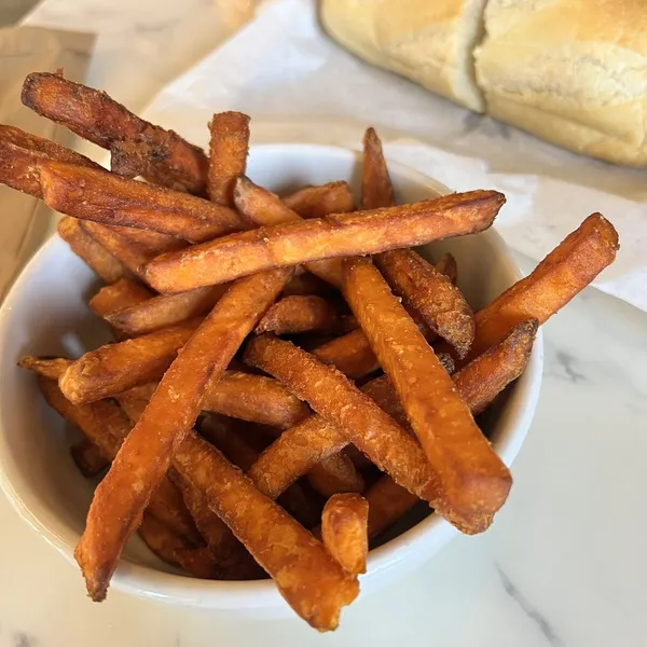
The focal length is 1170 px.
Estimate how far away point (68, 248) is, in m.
0.31
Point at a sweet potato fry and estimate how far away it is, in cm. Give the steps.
Position in the image: (325, 239)
Edges: (147, 275), (503, 201)
Size in pixels = √((503 − 147)² + (275 − 201)²) = 364 px
True size ≈ 8.2 cm
Depth = focal length × true size / size in pixels = 1170 × 8.2 / 364 = 26.4 cm
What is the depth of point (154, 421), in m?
0.24
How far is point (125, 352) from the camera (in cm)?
26.5
